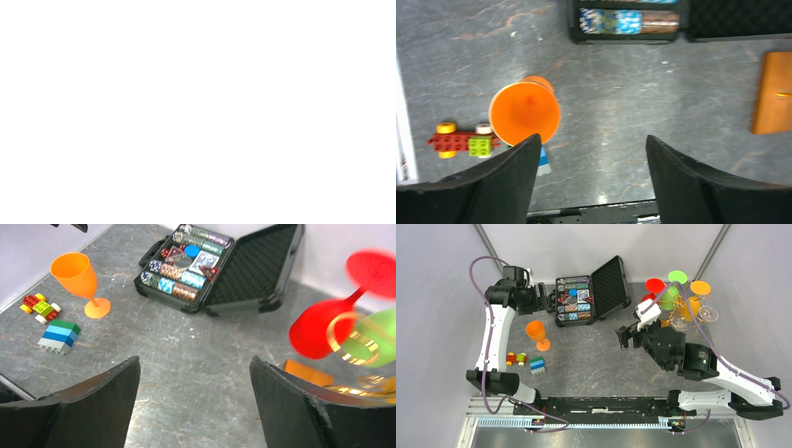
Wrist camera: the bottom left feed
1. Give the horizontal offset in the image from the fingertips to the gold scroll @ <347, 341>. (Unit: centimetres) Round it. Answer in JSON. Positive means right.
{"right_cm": 25}
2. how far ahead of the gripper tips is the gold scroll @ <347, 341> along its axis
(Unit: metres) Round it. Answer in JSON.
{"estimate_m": 0.12}
